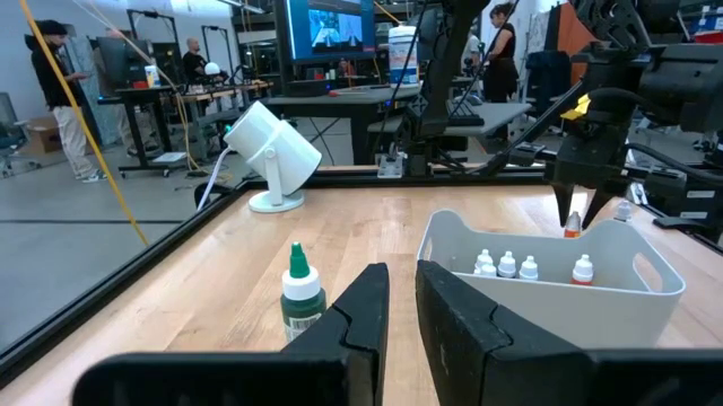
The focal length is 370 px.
Report the depth value at pixel column 298, row 214. Answer in a sentence.
Seen from the camera, pixel column 298, row 214 lies at a depth of 0.63 m.
Where along the depth axis is pixel column 627, row 185, counting from the camera? Tell me briefly.
Pixel column 627, row 185 is at a depth of 0.38 m.
I'm checking: pixel column 138, row 333 further than 0.9 m from the camera? Write 1 for yes and 0 for no.
0
If I drew a straight line from pixel column 298, row 214 to pixel column 627, row 185, how long would it be? Answer in a sentence.
The vector from pixel column 298, row 214 to pixel column 627, row 185 has a length of 0.47 m.
which one closer to camera, pixel column 18, row 53 or pixel column 58, row 222? Answer in a sentence.
The nearer to the camera, of pixel column 18, row 53 and pixel column 58, row 222, is pixel column 58, row 222.
